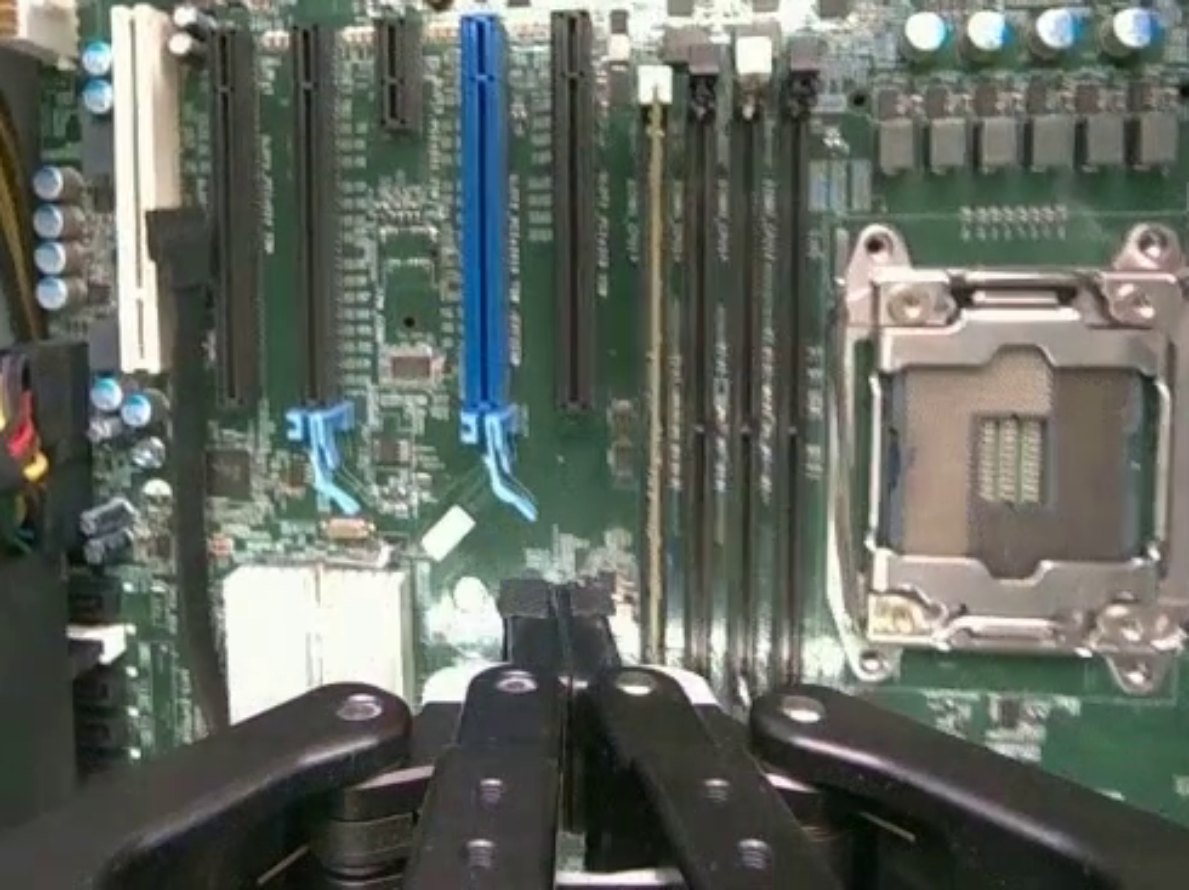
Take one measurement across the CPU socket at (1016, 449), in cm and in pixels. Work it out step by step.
Real size ≈ 8.4 cm
Edge pixels: (1016, 270), (1016, 651)
Size in pixels = 651 - 270 = 381 px
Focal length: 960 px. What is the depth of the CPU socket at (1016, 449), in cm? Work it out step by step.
Depth = focal length · real size / size in pixels = 960 · 8.4 / 381 = 21.2 cm
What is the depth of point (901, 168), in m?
0.206
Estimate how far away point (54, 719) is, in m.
0.218
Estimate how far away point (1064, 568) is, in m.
0.206
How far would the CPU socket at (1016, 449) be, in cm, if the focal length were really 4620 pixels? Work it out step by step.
Depth = focal length · real size / size in pixels = 4620 · 8.4 / 381 = 101.9 cm
